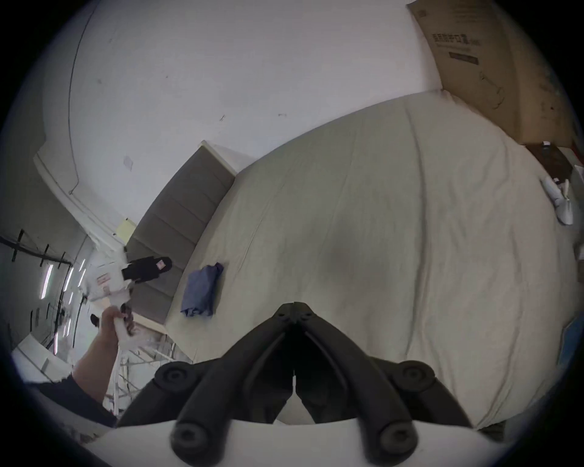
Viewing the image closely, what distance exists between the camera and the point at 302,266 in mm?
386

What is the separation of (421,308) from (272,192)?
24.62 inches

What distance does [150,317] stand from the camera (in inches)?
23.54

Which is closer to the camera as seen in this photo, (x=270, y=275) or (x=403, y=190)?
(x=403, y=190)

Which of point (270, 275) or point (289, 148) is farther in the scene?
point (289, 148)

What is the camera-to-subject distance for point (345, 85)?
0.637m

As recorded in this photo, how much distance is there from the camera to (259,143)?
104.3cm

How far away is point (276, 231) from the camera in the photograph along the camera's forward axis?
51.5 centimetres

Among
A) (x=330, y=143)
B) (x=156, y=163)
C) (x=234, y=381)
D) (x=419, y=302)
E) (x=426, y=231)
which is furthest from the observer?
(x=156, y=163)

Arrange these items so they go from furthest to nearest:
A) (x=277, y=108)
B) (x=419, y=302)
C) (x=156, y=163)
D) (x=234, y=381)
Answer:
(x=156, y=163)
(x=277, y=108)
(x=419, y=302)
(x=234, y=381)

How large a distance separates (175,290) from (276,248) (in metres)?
0.690

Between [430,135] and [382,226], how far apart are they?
0.367 metres

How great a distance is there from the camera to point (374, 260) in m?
0.294

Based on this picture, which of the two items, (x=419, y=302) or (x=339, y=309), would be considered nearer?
(x=419, y=302)

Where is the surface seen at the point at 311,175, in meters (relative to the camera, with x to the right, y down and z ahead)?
(0.067, -0.205, 0.583)

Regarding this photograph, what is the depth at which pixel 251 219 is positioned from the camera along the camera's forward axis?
0.660 meters

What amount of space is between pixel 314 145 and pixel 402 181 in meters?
0.503

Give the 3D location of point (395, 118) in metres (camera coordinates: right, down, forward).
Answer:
(0.407, -0.456, 0.499)

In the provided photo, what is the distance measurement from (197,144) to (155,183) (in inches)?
36.43

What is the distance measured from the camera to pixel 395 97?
60.0cm

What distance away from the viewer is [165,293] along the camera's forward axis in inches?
27.58

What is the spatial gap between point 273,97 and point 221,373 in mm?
1085

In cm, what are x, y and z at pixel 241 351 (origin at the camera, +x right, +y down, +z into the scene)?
(-2.2, 5.1, 6.1)
